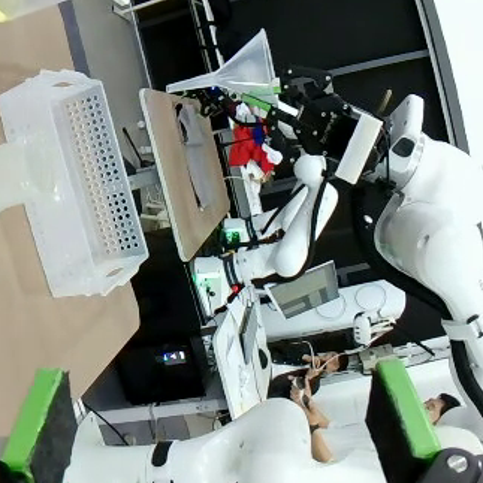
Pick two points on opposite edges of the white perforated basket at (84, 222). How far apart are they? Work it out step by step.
Physical size ≈ 28.8 cm
Opposite edges: (43, 71), (104, 293)
Apparent size = √((104 − 43)² + (293 − 71)²) = 230 px
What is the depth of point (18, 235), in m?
0.62
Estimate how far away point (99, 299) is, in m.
0.80
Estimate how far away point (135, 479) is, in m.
0.76
